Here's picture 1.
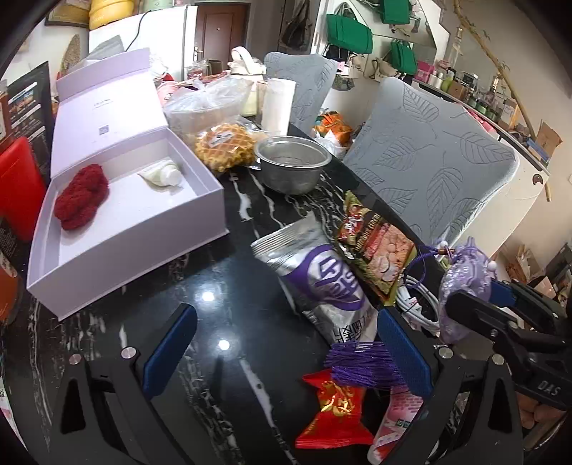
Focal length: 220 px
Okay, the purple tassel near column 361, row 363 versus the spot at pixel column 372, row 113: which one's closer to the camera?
The purple tassel near column 361, row 363
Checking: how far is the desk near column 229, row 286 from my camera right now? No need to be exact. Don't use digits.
Nineteen centimetres
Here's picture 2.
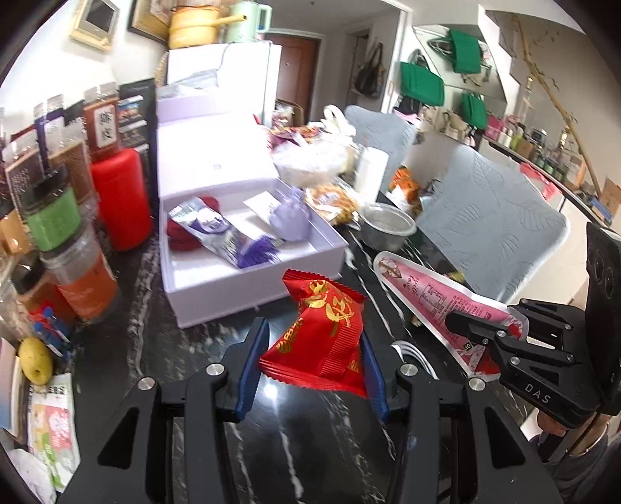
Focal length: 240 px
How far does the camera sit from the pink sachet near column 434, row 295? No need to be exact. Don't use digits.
Seventeen centimetres
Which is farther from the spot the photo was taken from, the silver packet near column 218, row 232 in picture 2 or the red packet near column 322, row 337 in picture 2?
The silver packet
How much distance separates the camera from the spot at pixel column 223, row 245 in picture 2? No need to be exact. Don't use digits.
Thirty-one centimetres
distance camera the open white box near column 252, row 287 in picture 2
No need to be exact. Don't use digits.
Twenty-six centimetres
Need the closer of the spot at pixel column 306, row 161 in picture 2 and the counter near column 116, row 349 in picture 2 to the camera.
The counter near column 116, row 349 in picture 2
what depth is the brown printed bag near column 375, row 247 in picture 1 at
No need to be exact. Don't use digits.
Nineteen centimetres
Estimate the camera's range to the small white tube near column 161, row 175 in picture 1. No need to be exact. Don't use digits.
Twenty-five centimetres
